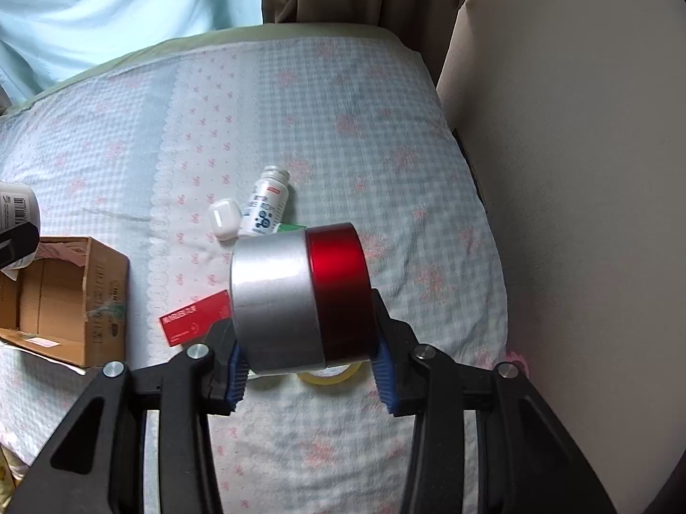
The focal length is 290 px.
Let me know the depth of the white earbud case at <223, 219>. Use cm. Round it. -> 38 cm, roughly.
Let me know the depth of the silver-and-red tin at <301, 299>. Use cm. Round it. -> 8 cm, roughly.
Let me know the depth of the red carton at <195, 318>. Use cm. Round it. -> 32 cm, roughly.
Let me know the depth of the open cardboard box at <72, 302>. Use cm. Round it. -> 35 cm, roughly.
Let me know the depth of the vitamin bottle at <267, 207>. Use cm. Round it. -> 36 cm, roughly.
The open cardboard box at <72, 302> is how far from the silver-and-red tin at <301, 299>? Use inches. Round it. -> approx 19 in
